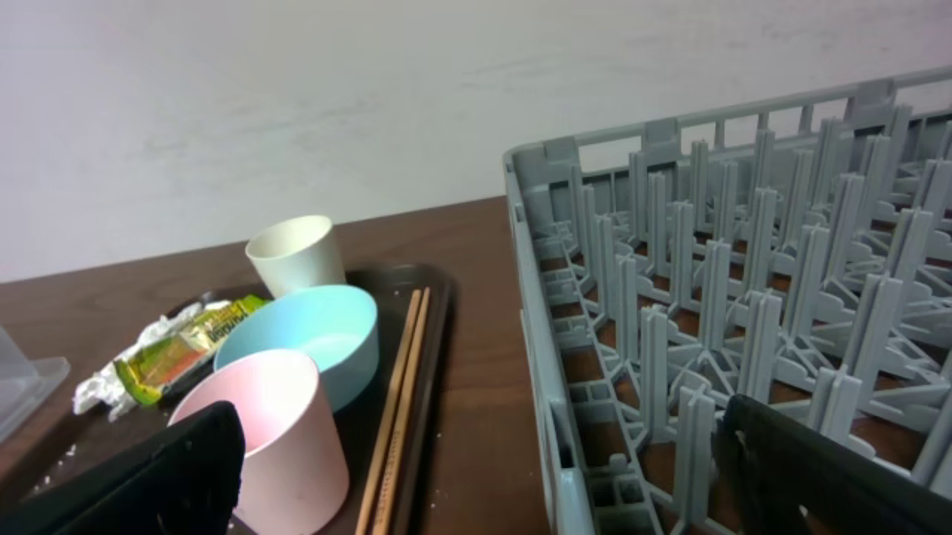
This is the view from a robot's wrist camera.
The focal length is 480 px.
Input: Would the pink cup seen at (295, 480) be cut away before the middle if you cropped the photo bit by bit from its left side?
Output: yes
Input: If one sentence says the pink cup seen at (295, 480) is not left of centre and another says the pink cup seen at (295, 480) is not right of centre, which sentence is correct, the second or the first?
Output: the second
